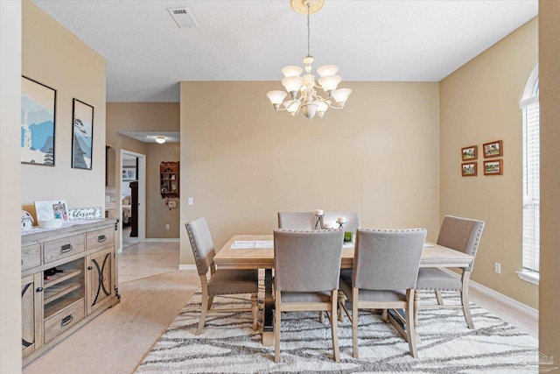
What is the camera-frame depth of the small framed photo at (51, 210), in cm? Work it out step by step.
Edge pixels: (35, 212), (68, 212)
Physical size across the line of sight ≈ 29.9 cm
Size in the image = 68 - 35 = 33 px
Focal length ≈ 260 px
Depth = focal length * physical size / size in the image = 260 * 29.9 / 33 = 235.6 cm
